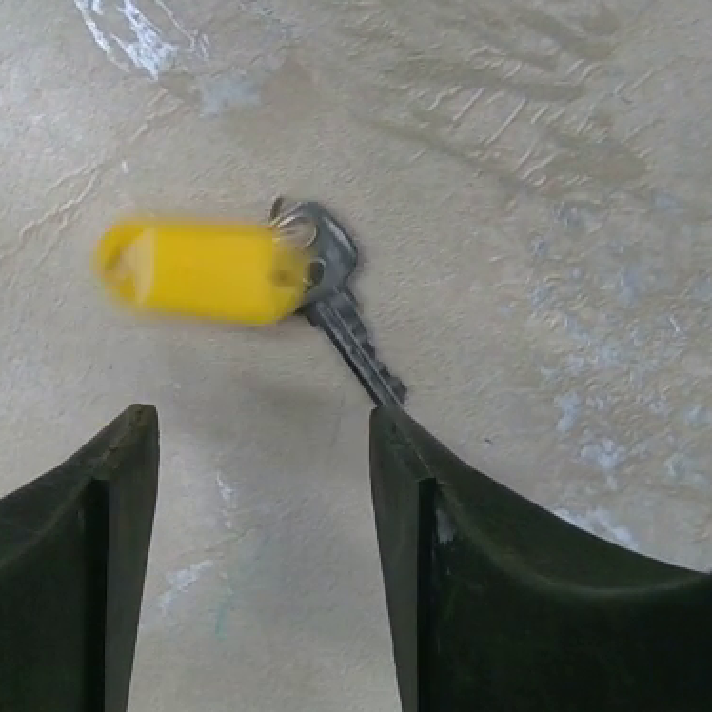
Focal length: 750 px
Q: What forward advance puts the fingertips level with the silver key @ (x=330, y=307)?
A: 3.2 centimeters
Q: How much do the fingers need to go left or right to get in line with the yellow key @ (x=221, y=273)?
A: 0.9 centimeters left
Q: Suppose you drive the end effector forward by 1 centimeter. Would you still come up short of the yellow key @ (x=221, y=273)?
A: yes
Q: How far left or right of the fingertips is the silver key @ (x=330, y=307)?
A: 1.5 centimeters right
